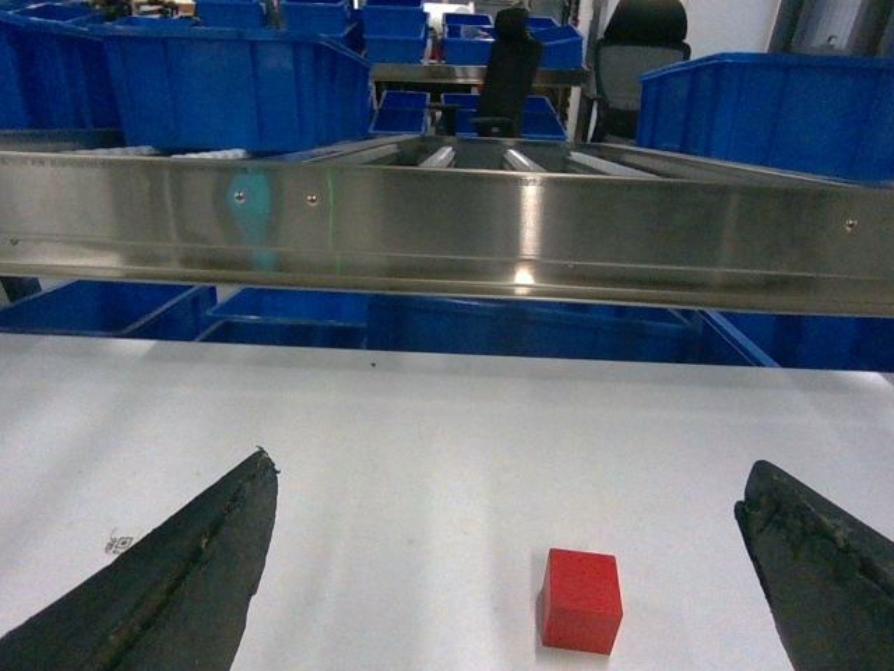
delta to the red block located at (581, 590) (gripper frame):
5.1 centimetres to the right, 17.4 centimetres down and 10.5 centimetres forward
